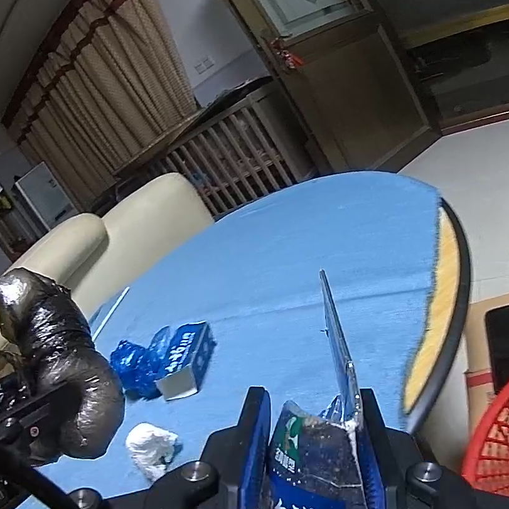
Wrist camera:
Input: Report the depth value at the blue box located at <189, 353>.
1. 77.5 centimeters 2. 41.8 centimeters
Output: 2.
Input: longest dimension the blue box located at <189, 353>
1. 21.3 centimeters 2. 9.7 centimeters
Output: 2.
